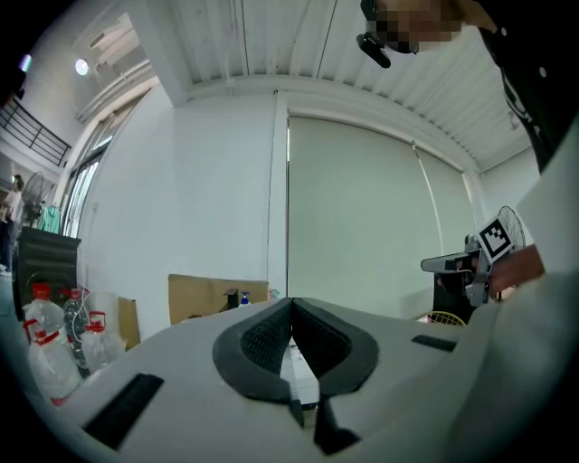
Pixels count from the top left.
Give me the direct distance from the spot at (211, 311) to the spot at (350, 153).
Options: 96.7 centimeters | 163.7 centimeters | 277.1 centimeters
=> 163.7 centimeters
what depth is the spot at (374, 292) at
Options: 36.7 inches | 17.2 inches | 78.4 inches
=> 36.7 inches
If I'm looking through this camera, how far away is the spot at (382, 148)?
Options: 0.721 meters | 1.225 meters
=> 1.225 meters
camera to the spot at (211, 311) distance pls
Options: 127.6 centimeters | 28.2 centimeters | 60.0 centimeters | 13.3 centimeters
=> 60.0 centimeters
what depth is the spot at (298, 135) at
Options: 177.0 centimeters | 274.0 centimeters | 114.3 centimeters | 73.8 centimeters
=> 114.3 centimeters
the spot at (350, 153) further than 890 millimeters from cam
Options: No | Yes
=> Yes
